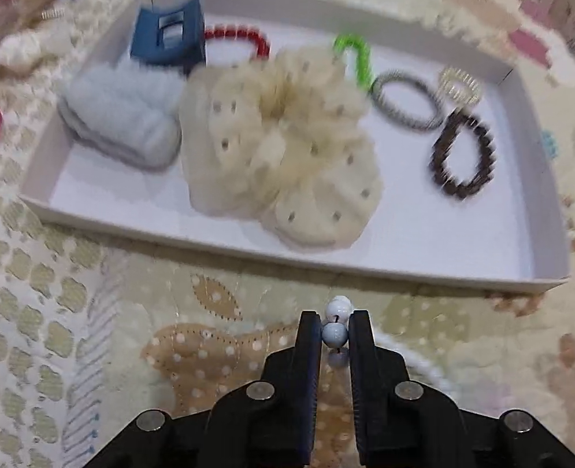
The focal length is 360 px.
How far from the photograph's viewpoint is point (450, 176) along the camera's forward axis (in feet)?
0.71

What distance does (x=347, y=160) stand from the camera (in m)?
0.18

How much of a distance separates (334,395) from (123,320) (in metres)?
0.12

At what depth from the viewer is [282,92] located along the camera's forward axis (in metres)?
0.19

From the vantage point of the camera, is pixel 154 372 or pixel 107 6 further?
pixel 107 6

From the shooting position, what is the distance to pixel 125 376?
16.1 centimetres

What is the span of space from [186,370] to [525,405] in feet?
0.69

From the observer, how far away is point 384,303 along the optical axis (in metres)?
0.19

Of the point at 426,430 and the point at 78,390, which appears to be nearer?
the point at 426,430

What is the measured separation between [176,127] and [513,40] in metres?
0.41

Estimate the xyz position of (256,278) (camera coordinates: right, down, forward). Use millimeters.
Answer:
(-17, 24, 188)

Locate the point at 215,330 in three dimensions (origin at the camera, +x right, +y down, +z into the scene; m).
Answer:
(-0.038, 0.049, 0.176)

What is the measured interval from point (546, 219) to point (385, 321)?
14.4 centimetres

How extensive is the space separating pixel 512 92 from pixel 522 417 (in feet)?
0.98

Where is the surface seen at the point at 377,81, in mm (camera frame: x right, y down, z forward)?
(65, -115, 243)

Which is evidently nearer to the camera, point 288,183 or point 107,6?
point 288,183

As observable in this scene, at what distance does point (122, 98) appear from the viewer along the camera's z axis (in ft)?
0.58

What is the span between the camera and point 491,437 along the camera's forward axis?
6.1cm

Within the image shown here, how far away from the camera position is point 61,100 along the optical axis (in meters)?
0.17

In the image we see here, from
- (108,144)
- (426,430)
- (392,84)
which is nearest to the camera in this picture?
(426,430)

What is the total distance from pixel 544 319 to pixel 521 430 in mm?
195

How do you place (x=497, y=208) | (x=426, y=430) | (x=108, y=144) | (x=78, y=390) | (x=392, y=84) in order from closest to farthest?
(x=426, y=430) → (x=78, y=390) → (x=108, y=144) → (x=497, y=208) → (x=392, y=84)

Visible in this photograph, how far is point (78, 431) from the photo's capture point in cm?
14.5
